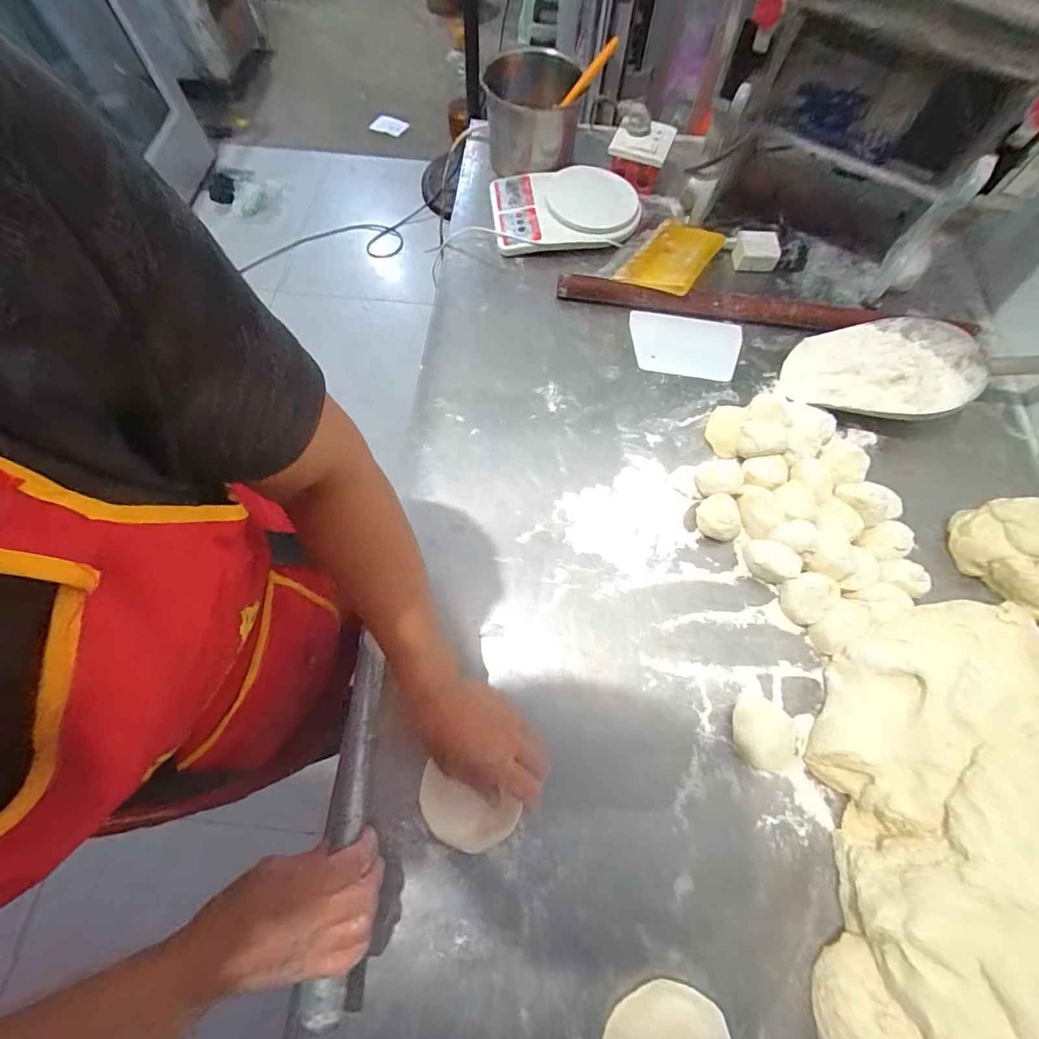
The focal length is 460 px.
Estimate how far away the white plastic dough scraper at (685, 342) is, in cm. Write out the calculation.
Endpoints: (629, 330), (742, 345)
True size ≈ 15.5 cm
Apparent size = √((742 − 629)² + (345 − 330)²) = 114 px
Distance = focal length × true size ÷ apparent size = 460 × 15.5 ÷ 114 = 62.5 cm
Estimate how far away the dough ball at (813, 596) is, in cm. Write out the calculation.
Endpoints: (788, 619), (829, 578)
True size ≈ 6.2 cm
Apparent size = √((829 − 788)² + (619 − 578)²) = 58 px
Distance = focal length × true size ÷ apparent size = 460 × 6.2 ÷ 58 = 49.2 cm
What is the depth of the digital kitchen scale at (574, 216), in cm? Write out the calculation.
Endpoints: (492, 216), (641, 202)
True size ≈ 22.7 cm
Apparent size = √((641 − 492)² + (216 − 202)²) = 150 px
Distance = focal length × true size ÷ apparent size = 460 × 22.7 ÷ 150 = 69.6 cm
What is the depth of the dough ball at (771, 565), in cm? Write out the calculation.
Endpoints: (743, 561), (802, 561)
True size ≈ 6.5 cm
Apparent size = 802 − 743 = 59 px
Distance = focal length × true size ÷ apparent size = 460 × 6.5 ÷ 59 = 50.7 cm
